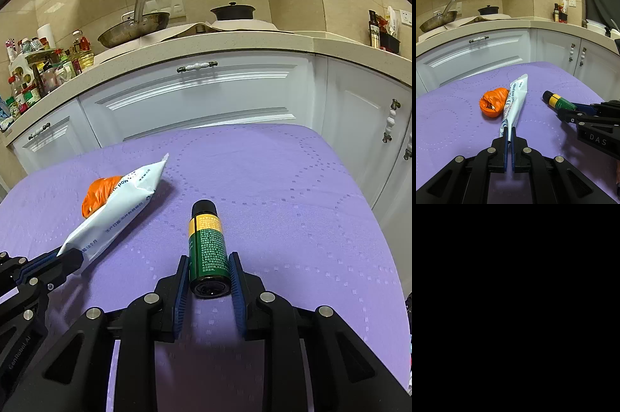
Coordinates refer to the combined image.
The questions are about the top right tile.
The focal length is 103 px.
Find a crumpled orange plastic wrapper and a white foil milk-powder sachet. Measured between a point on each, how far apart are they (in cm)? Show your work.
Crumpled orange plastic wrapper: at (493, 104), depth ≈ 15.2 cm
White foil milk-powder sachet: at (516, 100), depth ≈ 14.8 cm
Offset across the image ≈ 3.5 cm
Depth offset = 15.2 - 14.8 = 0.4 cm
Total distance = sqrt(offset across the image^2 + depth offset^2) = sqrt(3.5^2 + 0.4^2) = 3.5 cm
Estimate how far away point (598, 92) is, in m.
0.436
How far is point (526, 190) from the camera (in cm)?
9.0
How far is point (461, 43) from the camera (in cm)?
44.3
